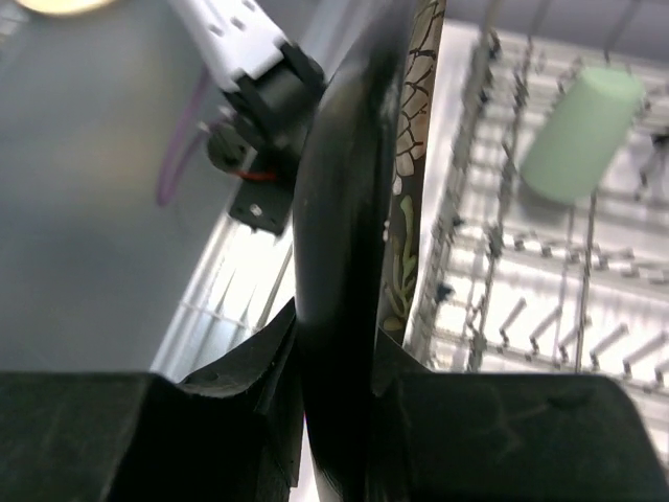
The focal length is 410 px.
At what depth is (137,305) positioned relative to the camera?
444 mm

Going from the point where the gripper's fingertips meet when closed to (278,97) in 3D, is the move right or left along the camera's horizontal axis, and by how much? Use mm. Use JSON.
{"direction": "left", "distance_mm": 50}

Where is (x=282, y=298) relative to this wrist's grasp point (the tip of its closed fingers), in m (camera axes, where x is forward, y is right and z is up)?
(0.289, -0.058, -0.034)

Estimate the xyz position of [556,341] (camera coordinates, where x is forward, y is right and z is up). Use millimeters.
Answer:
(404, 212, -91)

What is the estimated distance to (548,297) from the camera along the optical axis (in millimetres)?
418

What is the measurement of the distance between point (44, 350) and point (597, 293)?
582mm

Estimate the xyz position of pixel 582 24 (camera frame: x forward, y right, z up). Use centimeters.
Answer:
(48.1, 28.4, 26.5)

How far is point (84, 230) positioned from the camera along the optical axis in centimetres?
47.8

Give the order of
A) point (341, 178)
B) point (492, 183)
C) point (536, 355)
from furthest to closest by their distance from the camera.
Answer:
point (492, 183)
point (536, 355)
point (341, 178)

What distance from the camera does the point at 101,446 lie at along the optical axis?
0.030 metres

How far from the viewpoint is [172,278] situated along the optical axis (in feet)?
1.482

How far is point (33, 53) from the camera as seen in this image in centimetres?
57.3

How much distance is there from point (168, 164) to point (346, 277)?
48.6 centimetres

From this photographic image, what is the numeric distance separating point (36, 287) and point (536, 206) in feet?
1.844

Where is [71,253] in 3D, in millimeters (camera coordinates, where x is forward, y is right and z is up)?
(469, -312, -5)

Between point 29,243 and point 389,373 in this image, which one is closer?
point 389,373

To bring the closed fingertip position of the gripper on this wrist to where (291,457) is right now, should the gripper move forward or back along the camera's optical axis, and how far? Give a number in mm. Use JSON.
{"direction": "back", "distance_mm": 59}

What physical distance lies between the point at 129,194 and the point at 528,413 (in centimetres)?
53.7

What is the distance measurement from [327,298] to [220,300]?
38.8 centimetres

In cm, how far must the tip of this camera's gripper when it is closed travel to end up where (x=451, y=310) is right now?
29.6

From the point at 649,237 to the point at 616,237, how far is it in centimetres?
3.2

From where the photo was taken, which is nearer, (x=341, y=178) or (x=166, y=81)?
(x=341, y=178)

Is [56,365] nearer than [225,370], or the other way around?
[225,370]

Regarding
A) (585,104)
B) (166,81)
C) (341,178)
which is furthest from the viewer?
(166,81)

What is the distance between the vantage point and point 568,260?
1.397 feet

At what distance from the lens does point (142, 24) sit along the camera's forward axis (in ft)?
1.896

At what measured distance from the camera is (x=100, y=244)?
0.470m
